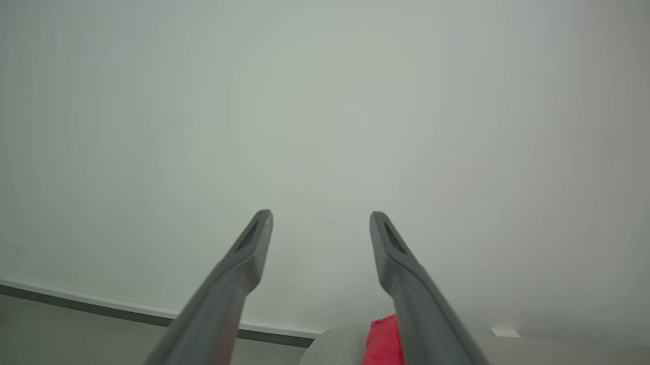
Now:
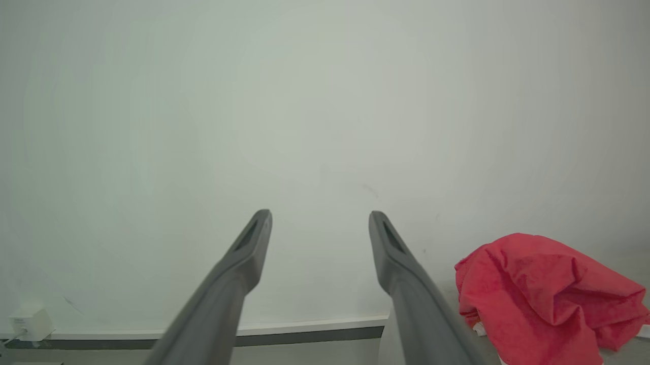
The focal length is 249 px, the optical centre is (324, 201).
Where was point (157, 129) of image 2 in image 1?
[160, 122]
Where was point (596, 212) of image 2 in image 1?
[548, 297]
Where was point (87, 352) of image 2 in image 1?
[50, 304]
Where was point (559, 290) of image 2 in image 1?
out of view
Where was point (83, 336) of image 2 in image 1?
[49, 290]
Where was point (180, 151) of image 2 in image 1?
[178, 148]
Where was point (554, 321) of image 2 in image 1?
out of view
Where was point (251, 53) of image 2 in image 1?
[265, 77]
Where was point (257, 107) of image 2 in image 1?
[260, 127]
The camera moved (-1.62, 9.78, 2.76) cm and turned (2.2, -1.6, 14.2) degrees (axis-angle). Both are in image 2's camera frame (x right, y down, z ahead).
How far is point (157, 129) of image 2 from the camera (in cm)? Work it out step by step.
Same point in image 1: (160, 122)
Lens distortion: small
Without the rotation = (160, 122) rotated by (-2.2, 1.6, -14.2) degrees = (158, 174)
Parallax in y = 174 - 129 = 45 px
Pixels from centre = 174 - 201 = -27 px
Depth = (focal length · move down - pixels from centre · move ahead) / parallax = (249 · 9.78 - (-27) · 2.76) / 45 = (2435.22 - (-74.52)) / 45 = 2509.74 / 45 = 55.8 cm
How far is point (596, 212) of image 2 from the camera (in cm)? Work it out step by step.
Same point in image 1: (548, 297)
Lens distortion: too large to triangulate
Depth ≈ 58.7 cm
